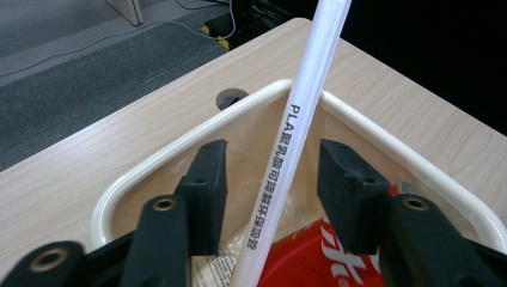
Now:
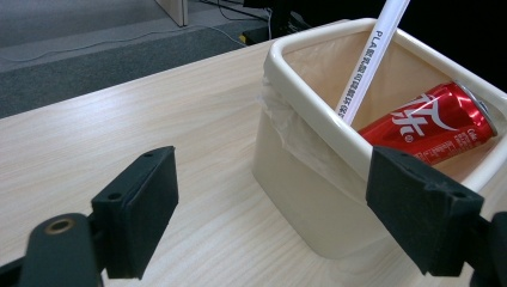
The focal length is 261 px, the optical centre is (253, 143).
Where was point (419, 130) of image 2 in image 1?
[357, 276]
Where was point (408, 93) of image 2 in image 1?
hidden
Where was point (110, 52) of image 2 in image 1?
[61, 67]
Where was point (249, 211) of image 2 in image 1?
out of view
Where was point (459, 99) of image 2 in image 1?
hidden
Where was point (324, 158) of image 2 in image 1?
out of view
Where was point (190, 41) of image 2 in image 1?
[149, 41]
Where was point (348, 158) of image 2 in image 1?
out of view
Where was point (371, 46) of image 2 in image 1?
[286, 128]
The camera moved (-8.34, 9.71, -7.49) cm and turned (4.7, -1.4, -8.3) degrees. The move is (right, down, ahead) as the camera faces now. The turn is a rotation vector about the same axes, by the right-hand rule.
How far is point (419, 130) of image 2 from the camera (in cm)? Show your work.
Match in image 1: (357, 276)
Lens distortion: small
Corrected for the turn = (357, 276) rotated by (-4.7, 1.4, 8.3) degrees = (347, 321)
Parallax in y = 321 − 130 = 191 px
Pixels from centre = 321 − 143 = 178 px
Depth = (focal length × move down − pixels from centre × move ahead) / parallax = (261 × 9.71 − 178 × (-7.49)) / 191 = (2534.31 − (-1333.22)) / 191 = 3867.53 / 191 = 20.2 cm
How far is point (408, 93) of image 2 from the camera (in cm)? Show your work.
Match in image 1: hidden, so can't triangulate
Depth ≈ 26.3 cm
